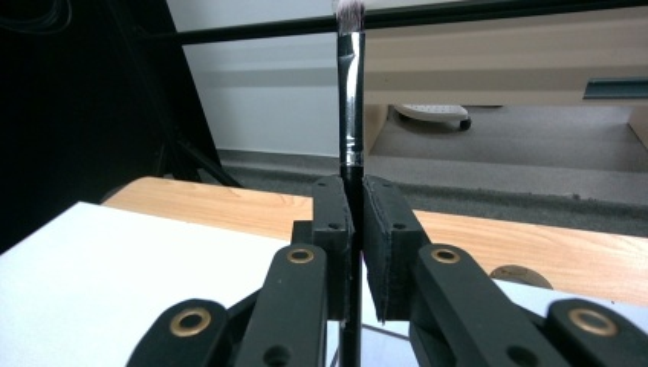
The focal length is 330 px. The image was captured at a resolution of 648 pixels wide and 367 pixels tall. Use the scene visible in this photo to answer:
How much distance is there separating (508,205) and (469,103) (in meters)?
0.40

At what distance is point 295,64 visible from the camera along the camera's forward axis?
1.32m

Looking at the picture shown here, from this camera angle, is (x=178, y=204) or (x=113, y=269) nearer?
(x=113, y=269)

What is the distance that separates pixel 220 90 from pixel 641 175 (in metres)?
1.73

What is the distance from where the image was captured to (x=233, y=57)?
1385mm

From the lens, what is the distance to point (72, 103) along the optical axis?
1.10 meters

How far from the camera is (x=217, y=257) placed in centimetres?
33.6

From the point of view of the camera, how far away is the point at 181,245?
361 mm

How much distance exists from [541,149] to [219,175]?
1467mm

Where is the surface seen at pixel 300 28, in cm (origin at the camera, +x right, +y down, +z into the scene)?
(-6.6, -44.2, 94.7)

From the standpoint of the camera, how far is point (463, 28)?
1073 millimetres

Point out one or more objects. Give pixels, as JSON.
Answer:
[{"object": "black-handled makeup brush", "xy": [350, 84]}]

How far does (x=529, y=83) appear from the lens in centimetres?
110.9

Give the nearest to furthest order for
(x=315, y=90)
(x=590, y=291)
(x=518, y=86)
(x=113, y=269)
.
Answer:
(x=590, y=291) → (x=113, y=269) → (x=518, y=86) → (x=315, y=90)

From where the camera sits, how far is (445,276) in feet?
0.20

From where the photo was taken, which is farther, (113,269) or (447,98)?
(447,98)

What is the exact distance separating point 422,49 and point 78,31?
116.2 centimetres

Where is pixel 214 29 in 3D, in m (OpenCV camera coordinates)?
(-0.350, -0.494, 1.065)
